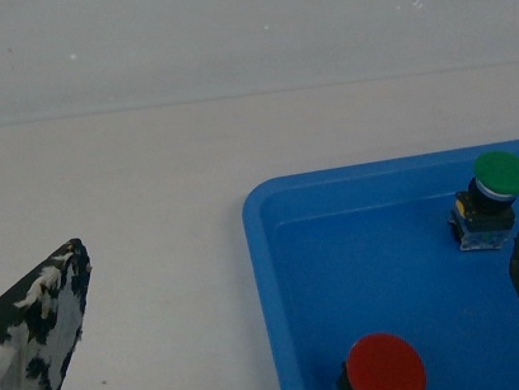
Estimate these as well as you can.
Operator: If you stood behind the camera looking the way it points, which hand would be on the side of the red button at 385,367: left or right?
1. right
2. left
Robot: 1. right
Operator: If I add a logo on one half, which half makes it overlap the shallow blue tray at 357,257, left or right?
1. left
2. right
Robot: 2. right
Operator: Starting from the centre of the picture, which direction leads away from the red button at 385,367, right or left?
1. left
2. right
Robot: 1. left
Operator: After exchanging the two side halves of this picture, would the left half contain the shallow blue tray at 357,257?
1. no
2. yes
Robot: 2. yes
